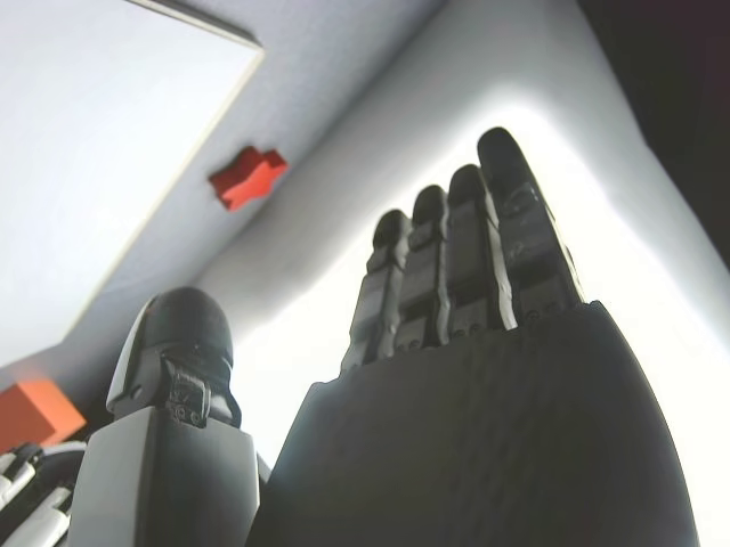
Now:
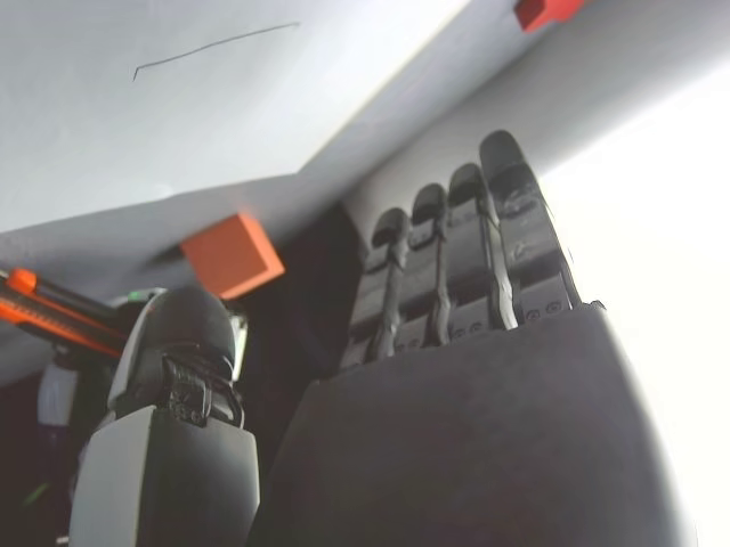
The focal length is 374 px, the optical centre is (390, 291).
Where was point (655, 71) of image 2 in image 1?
[353, 213]
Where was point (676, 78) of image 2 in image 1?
[367, 216]
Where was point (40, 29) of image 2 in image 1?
out of view
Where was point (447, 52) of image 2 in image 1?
[172, 232]
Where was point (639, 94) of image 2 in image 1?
[349, 229]
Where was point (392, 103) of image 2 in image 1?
[141, 270]
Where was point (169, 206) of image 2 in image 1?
out of view
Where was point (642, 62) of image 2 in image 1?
[343, 207]
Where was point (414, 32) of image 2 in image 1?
[108, 245]
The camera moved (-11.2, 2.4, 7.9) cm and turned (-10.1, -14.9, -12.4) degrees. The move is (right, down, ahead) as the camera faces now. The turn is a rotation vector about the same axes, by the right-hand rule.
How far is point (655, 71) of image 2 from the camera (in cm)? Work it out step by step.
In image 1: (353, 213)
Lens distortion: small
Corrected for the turn = (353, 213) rotated by (10.1, 14.9, 12.4) degrees = (478, 143)
Shift in x = 478 - 655 = -177 px
Pixels from centre = 478 - 390 = 88 px
Depth = (focal length · move right - pixels from centre · move ahead) / shift = (374 · (-11.2) - 88 · 7.9) / (-177) = (-4188.8 - 695.2) / (-177) = -4884 / (-177) = 27.6 cm
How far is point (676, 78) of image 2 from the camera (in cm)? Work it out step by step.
In image 1: (367, 216)
Lens distortion: small
Corrected for the turn = (367, 216) rotated by (10.1, 14.9, 12.4) degrees = (492, 149)
Shift in x = 492 - 676 = -184 px
Pixels from centre = 492 - 390 = 102 px
Depth = (focal length · move right - pixels from centre · move ahead) / shift = (374 · (-11.2) - 102 · 7.9) / (-184) = (-4188.8 - 805.8) / (-184) = -4994.6 / (-184) = 27.1 cm
